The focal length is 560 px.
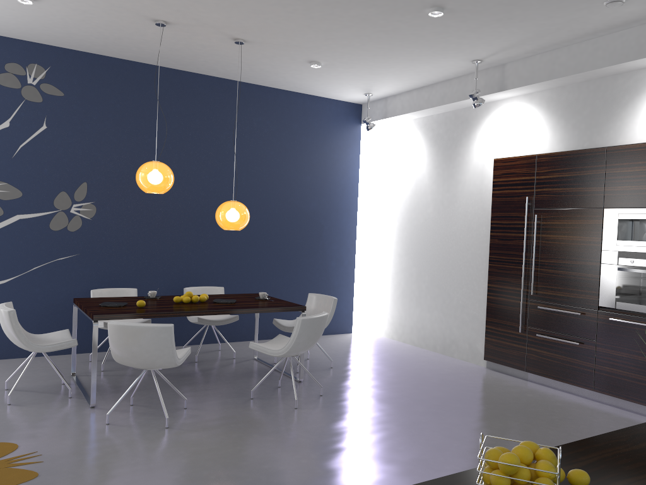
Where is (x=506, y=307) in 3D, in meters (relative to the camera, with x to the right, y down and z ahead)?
(2.11, 0.74, 6.42)

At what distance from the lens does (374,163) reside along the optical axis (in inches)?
344

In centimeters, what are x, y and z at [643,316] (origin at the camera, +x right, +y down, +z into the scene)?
(294, 67, 513)

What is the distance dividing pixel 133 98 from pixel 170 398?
3692 mm

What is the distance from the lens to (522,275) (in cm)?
625

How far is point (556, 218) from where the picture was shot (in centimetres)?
591

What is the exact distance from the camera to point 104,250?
665 centimetres

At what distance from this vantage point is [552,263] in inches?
233

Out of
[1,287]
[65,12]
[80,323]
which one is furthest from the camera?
[80,323]

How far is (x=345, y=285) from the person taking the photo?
8499mm

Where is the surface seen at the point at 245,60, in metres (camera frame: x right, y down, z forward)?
(-0.90, -2.12, 6.51)

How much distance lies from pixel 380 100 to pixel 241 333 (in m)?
3.88

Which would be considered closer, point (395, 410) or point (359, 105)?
point (395, 410)

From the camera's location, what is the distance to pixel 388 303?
834 cm

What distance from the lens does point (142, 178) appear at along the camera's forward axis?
5.26m

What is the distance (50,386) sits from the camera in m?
5.24

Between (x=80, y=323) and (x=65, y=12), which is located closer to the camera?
(x=65, y=12)

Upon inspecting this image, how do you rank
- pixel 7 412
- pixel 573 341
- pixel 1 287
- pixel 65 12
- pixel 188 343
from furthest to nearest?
1. pixel 188 343
2. pixel 1 287
3. pixel 573 341
4. pixel 65 12
5. pixel 7 412

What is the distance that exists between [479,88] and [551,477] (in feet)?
18.9

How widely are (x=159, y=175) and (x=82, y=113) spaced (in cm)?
192

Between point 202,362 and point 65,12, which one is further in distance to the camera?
point 202,362

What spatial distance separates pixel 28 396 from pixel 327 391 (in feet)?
8.84

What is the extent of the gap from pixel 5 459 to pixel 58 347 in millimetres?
1347
